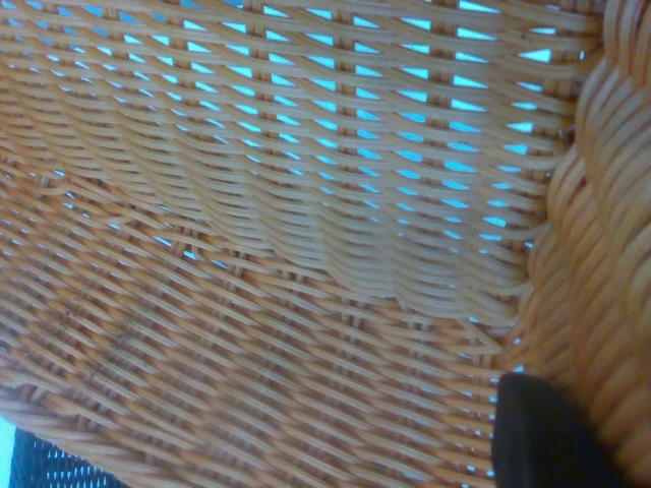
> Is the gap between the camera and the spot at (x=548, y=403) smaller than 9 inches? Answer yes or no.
Yes.
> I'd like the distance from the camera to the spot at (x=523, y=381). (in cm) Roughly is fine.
11 centimeters.
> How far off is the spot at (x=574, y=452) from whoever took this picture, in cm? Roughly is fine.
9 centimeters.
